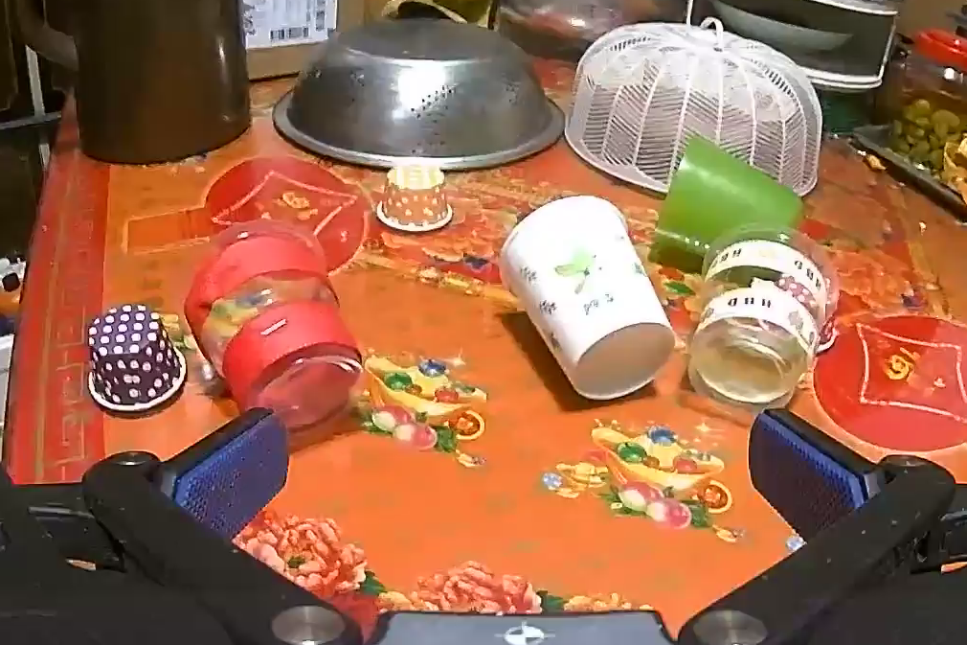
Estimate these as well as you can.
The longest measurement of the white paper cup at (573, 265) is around 9.4 cm.
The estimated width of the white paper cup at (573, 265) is 5.2 cm.
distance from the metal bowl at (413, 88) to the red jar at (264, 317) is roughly 30.1 cm
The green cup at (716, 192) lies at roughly 40.6 cm from the camera.
